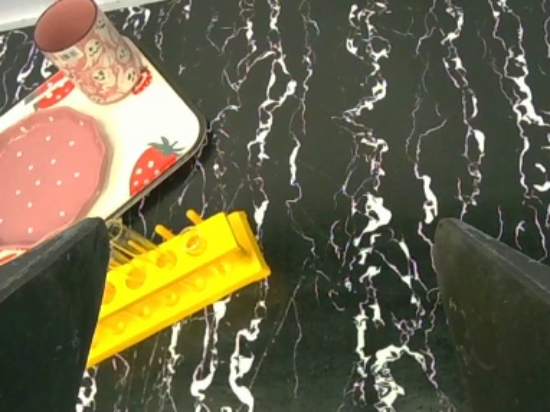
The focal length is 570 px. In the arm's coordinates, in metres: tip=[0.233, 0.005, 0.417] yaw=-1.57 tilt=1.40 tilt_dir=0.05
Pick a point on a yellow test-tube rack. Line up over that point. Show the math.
Yellow test-tube rack: pixel (160, 283)
Going straight down, the gripper lands at: (405, 404)
Offset right in the picture ≈ -0.197 m
Offset up in the picture ≈ 0.098 m
Picture right, in the arm's axes = (cos(yaw), sin(yaw)) = (cos(-1.57), sin(-1.57)) = (0.001, -1.000)
Picture up, in the arm's axes = (-sin(yaw), cos(yaw)) = (1.000, 0.001)
Move = offset right × picture right + offset up × picture up = -0.197 × (0.001, -1.000) + 0.098 × (1.000, 0.001) = (0.098, 0.197) m
Goal = tip + move = (0.233, 0.005) + (0.098, 0.197) = (0.331, 0.202) m
Length of the move = √(0.098² + 0.197²) = 0.220 m
Lined up before the move (within 0.02 m)? 0.220 ≥ 0.02, so no
